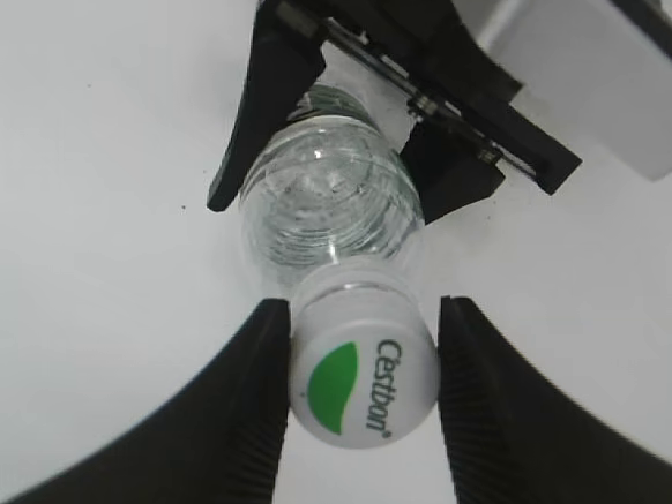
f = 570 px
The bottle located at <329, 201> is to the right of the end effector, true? No
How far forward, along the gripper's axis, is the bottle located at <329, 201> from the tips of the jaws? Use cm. Approx. 6.4 centimetres
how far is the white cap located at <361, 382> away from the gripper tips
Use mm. Approx. 9 millimetres
